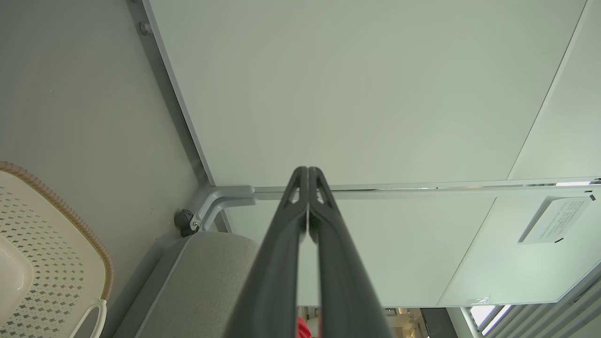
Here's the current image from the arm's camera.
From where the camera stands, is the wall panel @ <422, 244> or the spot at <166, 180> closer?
the spot at <166, 180>
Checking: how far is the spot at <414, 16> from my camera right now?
~57.5 centimetres
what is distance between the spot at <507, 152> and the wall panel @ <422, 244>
~55.1 centimetres
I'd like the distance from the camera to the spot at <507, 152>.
~79.3 centimetres
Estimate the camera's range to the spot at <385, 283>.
~132.3 centimetres
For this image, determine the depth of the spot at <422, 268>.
~122.1 centimetres
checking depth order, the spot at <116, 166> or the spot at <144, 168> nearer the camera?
the spot at <116, 166>
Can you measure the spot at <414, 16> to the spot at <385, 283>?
~132.7 centimetres
